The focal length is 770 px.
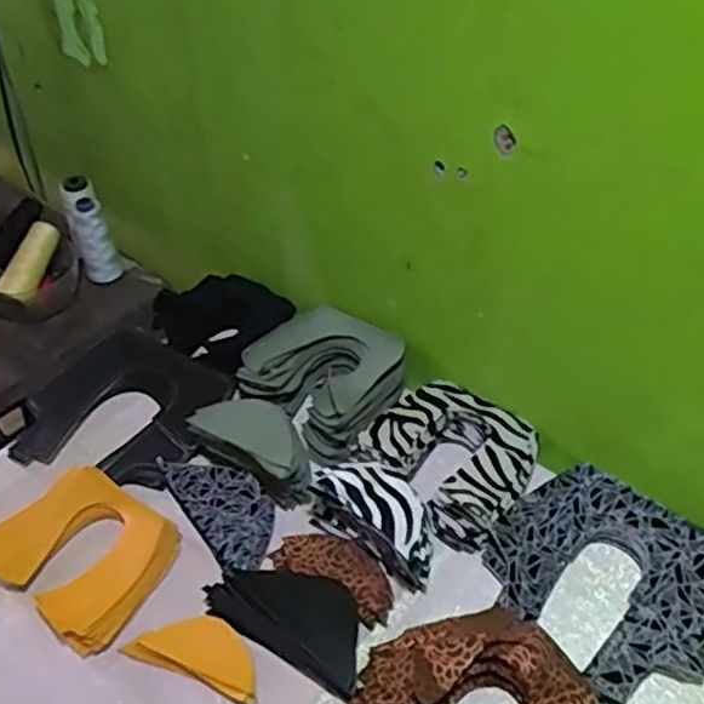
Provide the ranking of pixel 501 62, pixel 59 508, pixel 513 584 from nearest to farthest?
pixel 501 62
pixel 513 584
pixel 59 508

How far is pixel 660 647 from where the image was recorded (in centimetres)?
62.3

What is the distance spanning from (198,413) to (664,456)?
0.446 m

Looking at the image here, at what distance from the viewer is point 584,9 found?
1.690 ft

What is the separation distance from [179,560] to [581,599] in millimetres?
371

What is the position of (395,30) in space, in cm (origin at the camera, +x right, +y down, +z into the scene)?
(3.8, -27.3, 65.0)

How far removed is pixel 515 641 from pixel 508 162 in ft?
1.263

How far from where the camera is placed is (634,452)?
717mm

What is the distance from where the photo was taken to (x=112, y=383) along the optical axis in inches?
34.55

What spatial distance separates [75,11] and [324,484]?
67.3 cm

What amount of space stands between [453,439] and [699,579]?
0.269 m

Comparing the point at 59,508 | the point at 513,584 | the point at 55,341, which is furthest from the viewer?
the point at 55,341

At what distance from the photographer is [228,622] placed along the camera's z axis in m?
0.664

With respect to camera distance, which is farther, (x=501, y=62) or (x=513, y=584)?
(x=513, y=584)

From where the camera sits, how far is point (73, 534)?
0.737 meters

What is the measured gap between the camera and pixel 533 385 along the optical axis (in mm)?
753

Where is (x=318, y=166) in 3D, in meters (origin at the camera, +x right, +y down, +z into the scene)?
(-0.034, -0.189, 0.787)

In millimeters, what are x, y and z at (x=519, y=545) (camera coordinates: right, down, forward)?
(151, 175, 687)

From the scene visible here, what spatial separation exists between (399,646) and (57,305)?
63.7 cm

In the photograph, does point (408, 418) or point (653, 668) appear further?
point (408, 418)

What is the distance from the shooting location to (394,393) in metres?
0.824

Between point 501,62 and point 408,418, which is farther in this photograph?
point 408,418

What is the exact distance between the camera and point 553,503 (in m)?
0.722
